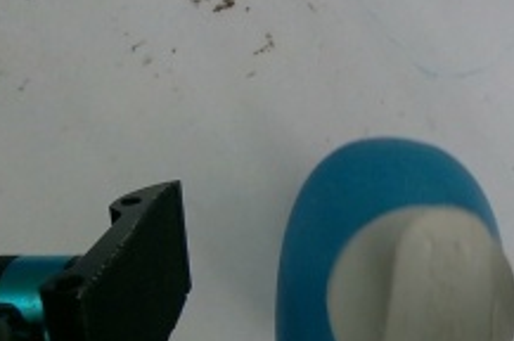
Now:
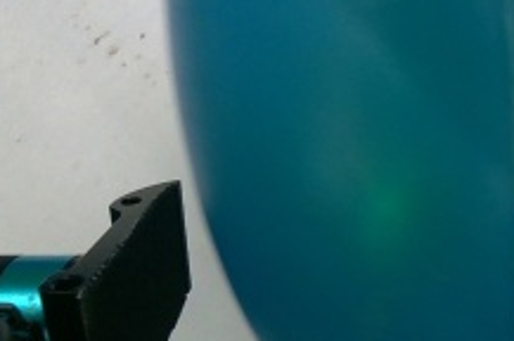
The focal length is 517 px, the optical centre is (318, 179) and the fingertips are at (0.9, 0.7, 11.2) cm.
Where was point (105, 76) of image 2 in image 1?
[139, 83]
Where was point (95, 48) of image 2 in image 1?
[132, 54]
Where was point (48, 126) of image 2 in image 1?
[89, 121]
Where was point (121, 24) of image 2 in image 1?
[156, 36]
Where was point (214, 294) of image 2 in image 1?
[214, 292]
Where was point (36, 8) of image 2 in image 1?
[80, 4]
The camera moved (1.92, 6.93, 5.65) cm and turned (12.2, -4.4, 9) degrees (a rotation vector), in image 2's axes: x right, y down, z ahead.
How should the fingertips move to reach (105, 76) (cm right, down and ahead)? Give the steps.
In image 1: (139, 83)
Lens distortion: small
Without the rotation = (139, 83) rotated by (-12.2, 4.4, -9) degrees = (180, 220)
Parallax in y = 220 - 76 = 144 px
Pixels from centre = 220 - 179 = 41 px
Depth = (focal length · move down - pixels from centre · move ahead) / parallax = (517 · 6.93 - 41 · 5.65) / 144 = (3582.81 - 231.65) / 144 = 3351.16 / 144 = 23.3 cm
Right of the camera = (x - centre x) · depth / focal length = (105 - 318) · 23.3 / 517 = -9.6 cm
Down from the camera = (y - centre y) · depth / focal length = (76 - 179) · 23.3 / 517 = -4.6 cm
Offset = (right, down, depth) - fingertips = (-9.6, -4.6, 23.3) - (0.9, 0.7, 11.2) = (-10.5, -5.3, 12.1) cm
Would closing now pinch that exact spot? no
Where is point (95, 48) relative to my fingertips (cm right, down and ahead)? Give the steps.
In image 1: (132, 54)
Lens distortion: small
Without the rotation = (132, 54) rotated by (-12.2, 4.4, -9) degrees = (171, 194)
Parallax in y = 194 - 48 = 146 px
Pixels from centre = 194 - 179 = 15 px
Depth = (focal length · move down - pixels from centre · move ahead) / parallax = (517 · 6.93 - 15 · 5.65) / 146 = (3582.81 - 84.75) / 146 = 3498.06 / 146 = 24.0 cm
Right of the camera = (x - centre x) · depth / focal length = (95 - 318) · 24.0 / 517 = -10.4 cm
Down from the camera = (y - centre y) · depth / focal length = (48 - 179) · 24.0 / 517 = -6.1 cm
Offset = (right, down, depth) - fingertips = (-10.4, -6.1, 24.0) - (0.9, 0.7, 11.2) = (-11.3, -6.8, 12.8) cm
Would closing now pinch that exact spot? no
